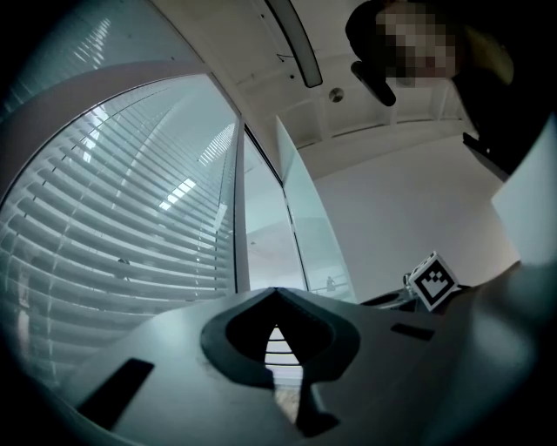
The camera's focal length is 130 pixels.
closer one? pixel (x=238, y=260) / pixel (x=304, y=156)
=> Pixel (x=238, y=260).
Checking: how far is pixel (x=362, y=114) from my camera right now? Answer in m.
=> Approximately 1.88 meters.
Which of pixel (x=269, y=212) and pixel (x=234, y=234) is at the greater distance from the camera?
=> Pixel (x=269, y=212).
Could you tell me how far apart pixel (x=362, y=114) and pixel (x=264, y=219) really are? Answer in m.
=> Approximately 2.82 meters.
